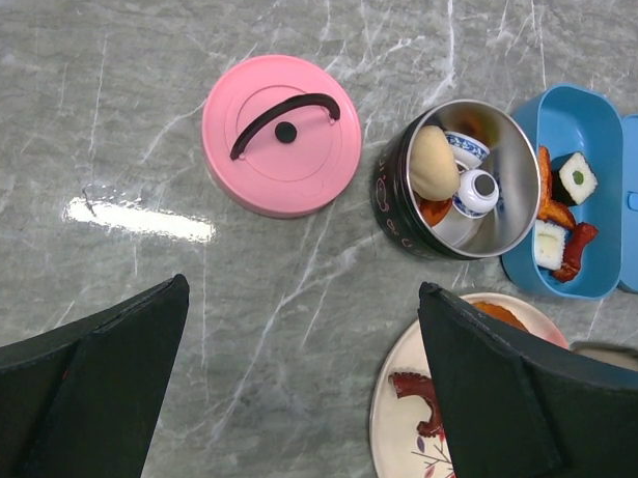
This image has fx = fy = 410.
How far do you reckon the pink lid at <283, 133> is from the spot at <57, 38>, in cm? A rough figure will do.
17
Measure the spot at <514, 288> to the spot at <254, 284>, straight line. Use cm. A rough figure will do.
24
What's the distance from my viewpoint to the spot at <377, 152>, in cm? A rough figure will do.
34
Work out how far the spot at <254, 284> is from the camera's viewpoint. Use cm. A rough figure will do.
30
